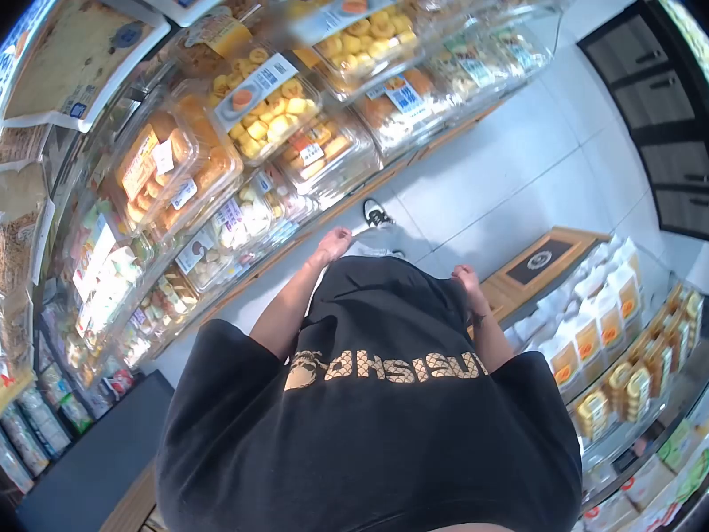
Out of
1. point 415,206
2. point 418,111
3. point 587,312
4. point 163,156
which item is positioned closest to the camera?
point 163,156

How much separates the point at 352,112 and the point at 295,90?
0.202m

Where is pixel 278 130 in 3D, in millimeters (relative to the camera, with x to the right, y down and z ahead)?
(-121, -216, 386)

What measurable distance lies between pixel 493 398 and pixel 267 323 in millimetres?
316

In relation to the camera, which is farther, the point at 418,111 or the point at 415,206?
the point at 415,206

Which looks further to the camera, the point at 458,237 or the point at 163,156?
the point at 458,237

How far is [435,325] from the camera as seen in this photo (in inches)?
13.01

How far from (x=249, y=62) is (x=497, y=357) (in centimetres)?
68.2

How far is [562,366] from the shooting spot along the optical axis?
23.76 inches

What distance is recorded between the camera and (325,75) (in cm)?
36.3

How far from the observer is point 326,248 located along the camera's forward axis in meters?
0.553

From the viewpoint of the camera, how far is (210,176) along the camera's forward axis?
13.55 inches

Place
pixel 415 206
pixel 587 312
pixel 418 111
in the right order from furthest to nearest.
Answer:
pixel 415 206 → pixel 587 312 → pixel 418 111

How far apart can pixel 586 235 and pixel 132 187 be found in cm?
146.3

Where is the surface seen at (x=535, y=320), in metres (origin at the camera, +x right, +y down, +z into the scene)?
(0.594, 0.177, 0.744)

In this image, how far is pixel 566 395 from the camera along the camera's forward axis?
626 millimetres

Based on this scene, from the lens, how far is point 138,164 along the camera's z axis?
0.891ft

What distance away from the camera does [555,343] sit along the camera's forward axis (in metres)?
0.609

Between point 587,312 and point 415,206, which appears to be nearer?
point 587,312

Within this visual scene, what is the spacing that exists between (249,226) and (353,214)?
78.7 cm

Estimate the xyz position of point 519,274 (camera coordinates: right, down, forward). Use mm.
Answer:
(755, 36, 1095)

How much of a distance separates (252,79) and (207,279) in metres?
0.512

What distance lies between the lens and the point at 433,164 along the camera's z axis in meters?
1.203
